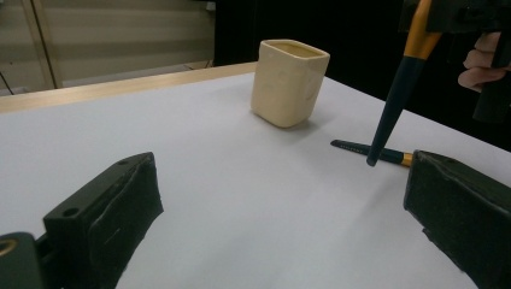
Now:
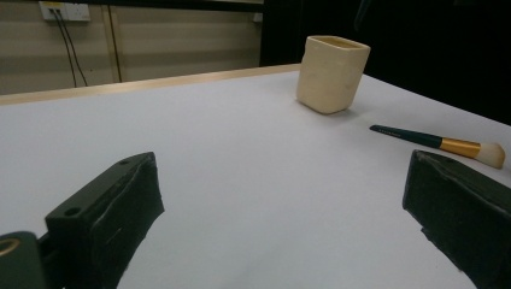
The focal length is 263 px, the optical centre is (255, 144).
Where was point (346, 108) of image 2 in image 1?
[305, 120]
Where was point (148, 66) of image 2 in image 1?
[87, 59]
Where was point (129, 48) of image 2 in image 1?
[60, 38]
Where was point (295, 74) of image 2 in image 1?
[251, 77]
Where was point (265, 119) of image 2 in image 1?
[215, 139]
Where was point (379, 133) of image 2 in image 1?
[340, 148]
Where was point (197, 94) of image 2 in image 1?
[132, 108]
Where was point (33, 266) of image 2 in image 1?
on the gripper
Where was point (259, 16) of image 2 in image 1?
[212, 5]
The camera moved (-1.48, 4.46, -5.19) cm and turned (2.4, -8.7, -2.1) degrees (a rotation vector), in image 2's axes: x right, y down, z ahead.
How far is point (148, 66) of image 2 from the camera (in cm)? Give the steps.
Same point in image 1: (87, 59)
Lens distortion: small
Corrected for the turn = (87, 59) rotated by (-2.4, 8.7, 2.1) degrees = (143, 72)
Disparity in y = 72 - 66 = 6 px, too small to triangulate
Depth: about 150.9 cm
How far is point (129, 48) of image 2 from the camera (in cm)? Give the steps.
Same point in image 1: (60, 38)
Lens distortion: small
Corrected for the turn = (60, 38) rotated by (-2.4, 8.7, 2.1) degrees = (122, 54)
Disparity in x = 122 - 129 = -7 px, too small to triangulate
Depth: about 139.8 cm
